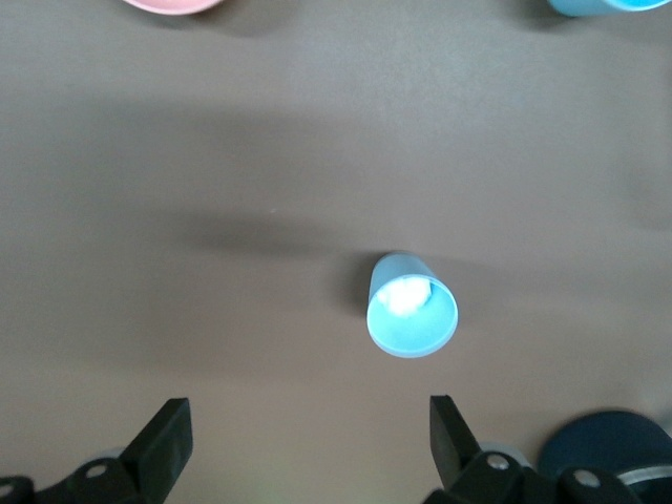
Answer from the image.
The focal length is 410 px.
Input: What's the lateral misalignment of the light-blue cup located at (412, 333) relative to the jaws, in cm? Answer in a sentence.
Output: In the left-right direction, the light-blue cup located at (412, 333) is displaced from the claw by 8.2 centimetres right.
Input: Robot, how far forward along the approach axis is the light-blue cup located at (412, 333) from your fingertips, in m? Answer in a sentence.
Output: Moving straight along its axis, the tool tip reaches the level of the light-blue cup located at (412, 333) after 0.216 metres.
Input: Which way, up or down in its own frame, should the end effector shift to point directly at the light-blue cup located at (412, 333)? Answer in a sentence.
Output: In the tool frame, pointing straight at the light-blue cup located at (412, 333) requires the gripper to move down.
